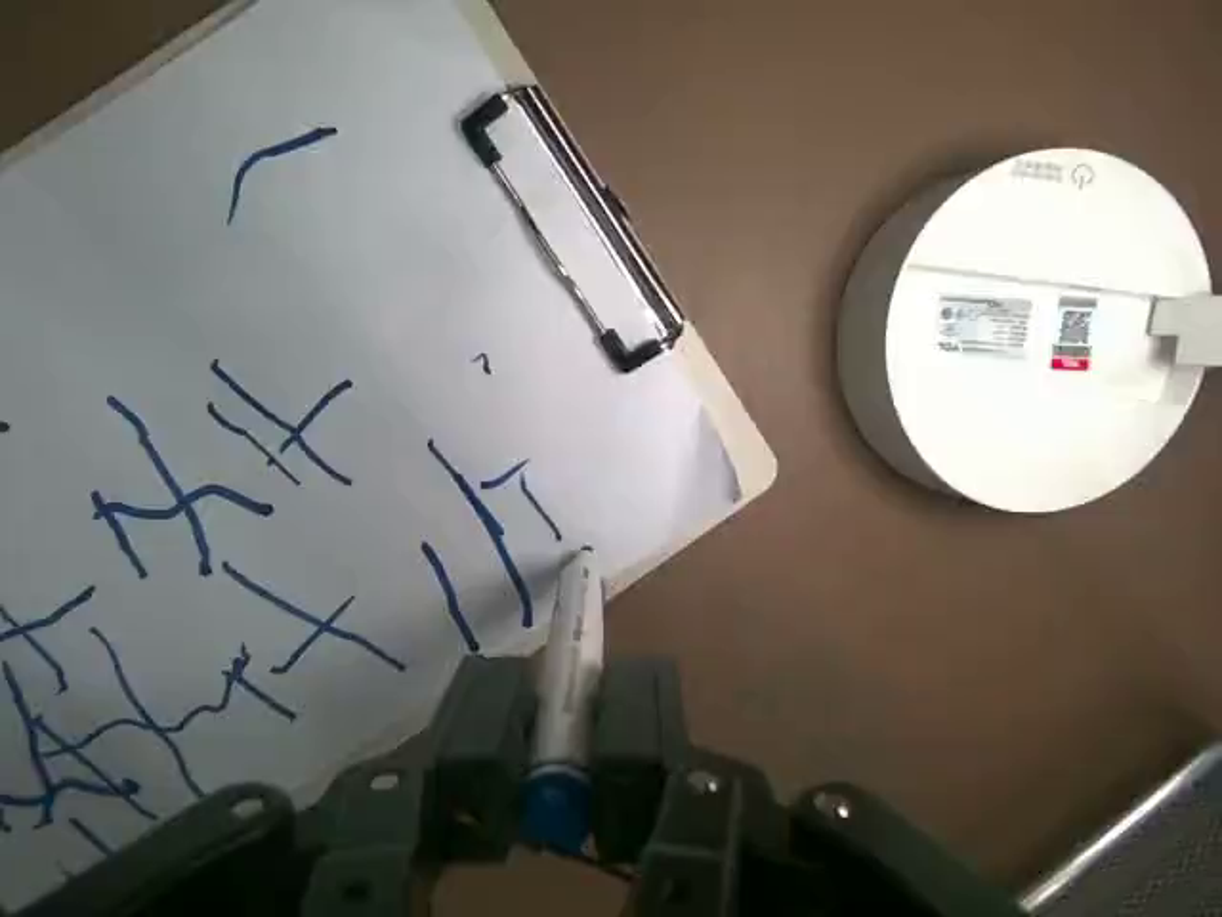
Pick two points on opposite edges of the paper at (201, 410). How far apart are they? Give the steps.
Real span ~ 21.5 cm
Edges: (41, 151), (399, 731)
Span in pixels = sqrt((399 - 41)**2 + (731 - 151)**2) = 682 px
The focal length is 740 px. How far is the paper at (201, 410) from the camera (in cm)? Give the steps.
Depth = focal length * real span / span in pixels = 740 * 21.5 / 682 = 23.3 cm
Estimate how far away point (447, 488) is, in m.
0.250
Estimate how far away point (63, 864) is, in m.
0.255
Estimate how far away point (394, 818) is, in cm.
9.2
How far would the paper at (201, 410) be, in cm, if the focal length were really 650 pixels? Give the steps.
Depth = focal length * real span / span in pixels = 650 * 21.5 / 682 = 20.5 cm
